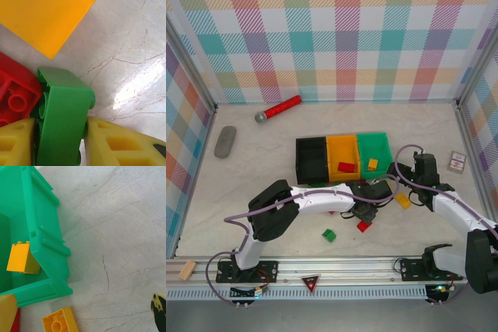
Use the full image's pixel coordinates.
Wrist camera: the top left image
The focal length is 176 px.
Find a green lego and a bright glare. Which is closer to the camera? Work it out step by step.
Green lego: at (64, 100), depth ~ 7.2 cm
Bright glare: at (139, 83), depth ~ 10.2 cm
Compare the depths: 7.2 < 10.2
Closer to the camera: green lego
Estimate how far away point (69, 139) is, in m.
0.076
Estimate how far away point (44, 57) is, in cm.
10.3
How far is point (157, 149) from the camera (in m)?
0.059
